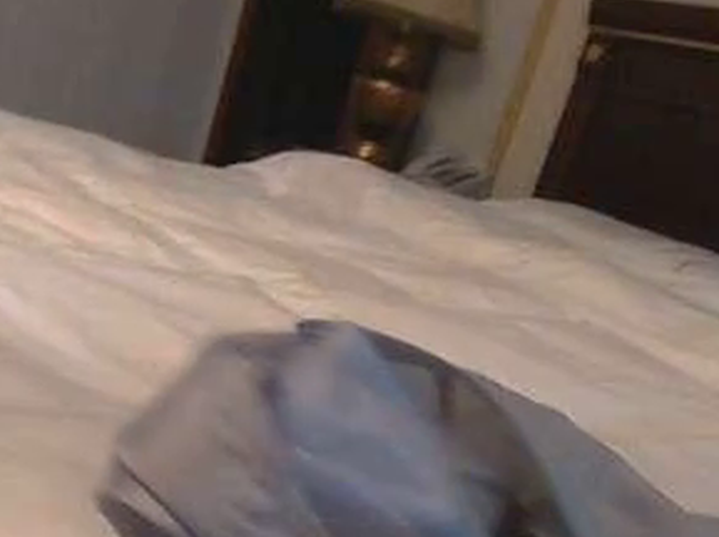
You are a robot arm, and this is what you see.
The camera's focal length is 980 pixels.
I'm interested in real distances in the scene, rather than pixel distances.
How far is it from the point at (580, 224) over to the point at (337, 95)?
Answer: about 188 cm
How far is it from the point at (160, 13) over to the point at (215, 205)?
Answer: about 273 cm
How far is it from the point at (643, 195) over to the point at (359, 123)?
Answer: about 86 cm
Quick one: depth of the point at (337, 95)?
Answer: about 387 cm
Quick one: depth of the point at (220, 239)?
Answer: about 108 cm
